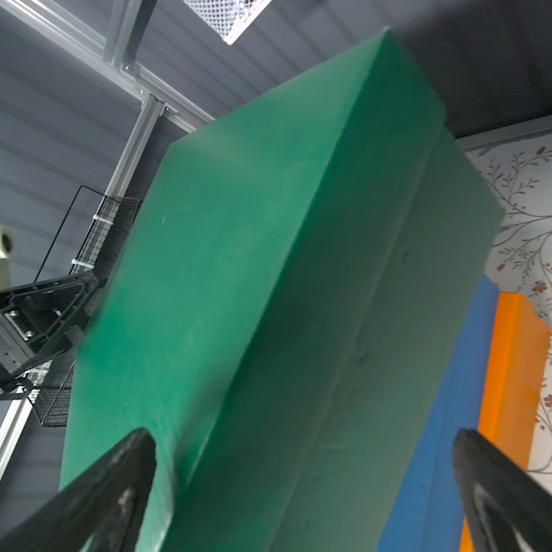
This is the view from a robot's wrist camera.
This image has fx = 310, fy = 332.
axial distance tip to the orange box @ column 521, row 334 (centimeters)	15.2
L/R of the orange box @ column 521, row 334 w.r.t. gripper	right
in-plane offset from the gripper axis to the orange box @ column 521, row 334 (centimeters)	right by 18.1 and down by 7.5
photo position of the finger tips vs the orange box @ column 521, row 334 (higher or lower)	lower
